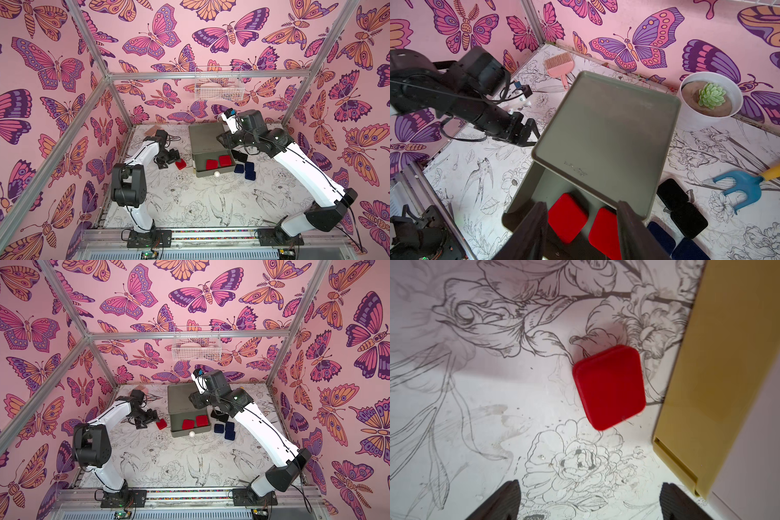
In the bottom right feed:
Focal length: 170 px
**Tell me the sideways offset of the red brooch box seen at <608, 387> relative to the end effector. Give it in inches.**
right 0.5 inches

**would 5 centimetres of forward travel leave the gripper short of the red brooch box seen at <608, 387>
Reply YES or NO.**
YES

